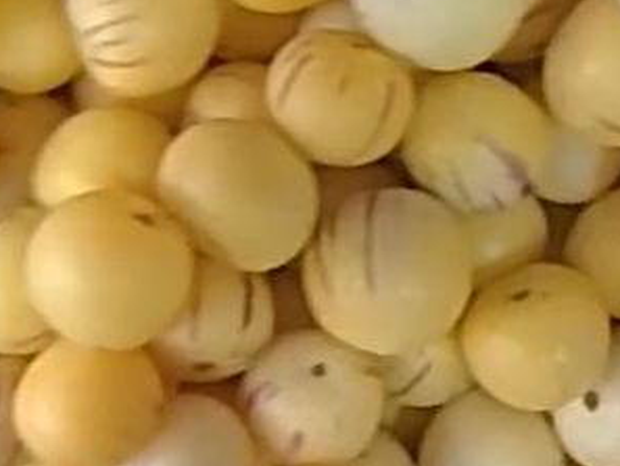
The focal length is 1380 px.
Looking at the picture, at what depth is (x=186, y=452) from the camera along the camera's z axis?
17.49 inches

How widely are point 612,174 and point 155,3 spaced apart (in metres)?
0.17

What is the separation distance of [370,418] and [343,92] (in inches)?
4.75

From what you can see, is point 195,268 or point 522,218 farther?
point 522,218

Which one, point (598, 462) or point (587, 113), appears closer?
point (587, 113)

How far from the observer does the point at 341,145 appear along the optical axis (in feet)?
1.39

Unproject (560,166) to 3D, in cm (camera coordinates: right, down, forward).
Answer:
(8.4, -2.3, 45.9)

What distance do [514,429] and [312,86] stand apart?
0.475 ft

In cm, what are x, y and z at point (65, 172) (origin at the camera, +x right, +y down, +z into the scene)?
(-7.8, -2.0, 45.1)

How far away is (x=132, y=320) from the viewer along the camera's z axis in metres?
0.42

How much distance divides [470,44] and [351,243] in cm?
7.2

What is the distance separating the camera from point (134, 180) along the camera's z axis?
1.471 ft

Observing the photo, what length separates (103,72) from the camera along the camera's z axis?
1.465ft

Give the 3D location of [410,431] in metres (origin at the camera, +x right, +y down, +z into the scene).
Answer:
(0.037, 0.074, 0.513)

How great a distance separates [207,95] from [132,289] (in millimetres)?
81

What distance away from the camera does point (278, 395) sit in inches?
17.87

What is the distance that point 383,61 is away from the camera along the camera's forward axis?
418 mm

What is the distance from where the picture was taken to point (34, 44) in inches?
18.26

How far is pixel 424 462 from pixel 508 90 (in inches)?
5.56

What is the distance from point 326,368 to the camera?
457 mm
